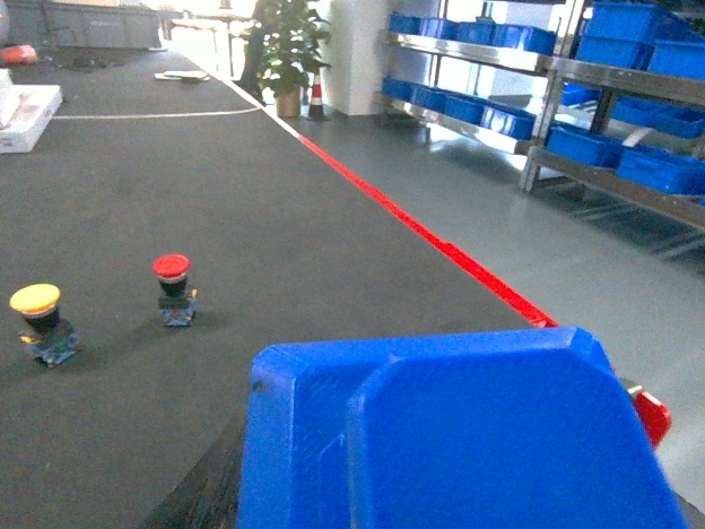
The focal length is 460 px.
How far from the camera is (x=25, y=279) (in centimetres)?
59.1

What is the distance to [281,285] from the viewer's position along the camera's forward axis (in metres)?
0.62

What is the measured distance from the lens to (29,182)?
2.871ft

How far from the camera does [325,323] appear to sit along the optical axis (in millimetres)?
553

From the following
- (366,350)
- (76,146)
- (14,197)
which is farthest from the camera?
(76,146)

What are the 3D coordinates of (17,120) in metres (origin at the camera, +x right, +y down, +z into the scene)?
(-0.763, -0.329, 1.063)

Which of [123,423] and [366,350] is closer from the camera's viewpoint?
[366,350]

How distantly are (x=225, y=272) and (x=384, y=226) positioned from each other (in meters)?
0.30

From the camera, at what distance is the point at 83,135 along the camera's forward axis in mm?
1150

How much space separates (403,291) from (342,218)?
0.825ft

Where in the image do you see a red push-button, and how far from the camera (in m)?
(171, 287), 0.498 m

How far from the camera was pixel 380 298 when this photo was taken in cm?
60.8

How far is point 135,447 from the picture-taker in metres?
0.39

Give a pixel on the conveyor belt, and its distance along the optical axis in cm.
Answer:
(271, 219), 80.8 cm

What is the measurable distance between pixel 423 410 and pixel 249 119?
1463 millimetres

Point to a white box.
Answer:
(18, 107)

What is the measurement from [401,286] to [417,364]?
23.05 inches

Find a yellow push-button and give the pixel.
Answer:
[40,322]

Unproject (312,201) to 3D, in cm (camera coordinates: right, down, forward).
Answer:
(-7.7, -12.0, 88.6)

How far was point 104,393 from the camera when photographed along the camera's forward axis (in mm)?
432

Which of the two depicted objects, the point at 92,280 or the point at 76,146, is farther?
the point at 76,146
